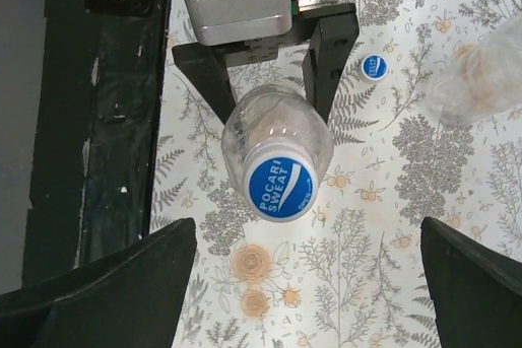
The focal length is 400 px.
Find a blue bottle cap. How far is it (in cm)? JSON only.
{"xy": [280, 181], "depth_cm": 15.3}
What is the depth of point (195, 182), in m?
0.420
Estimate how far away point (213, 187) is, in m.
0.421
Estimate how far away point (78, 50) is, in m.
0.422
